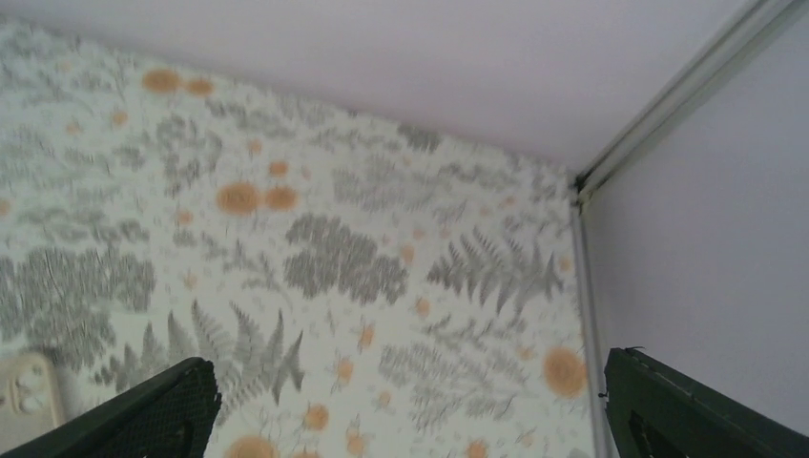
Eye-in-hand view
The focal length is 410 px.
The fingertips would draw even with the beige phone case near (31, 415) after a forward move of 12.5cm.
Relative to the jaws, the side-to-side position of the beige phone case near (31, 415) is 27.0cm to the left.
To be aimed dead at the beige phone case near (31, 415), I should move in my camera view down.
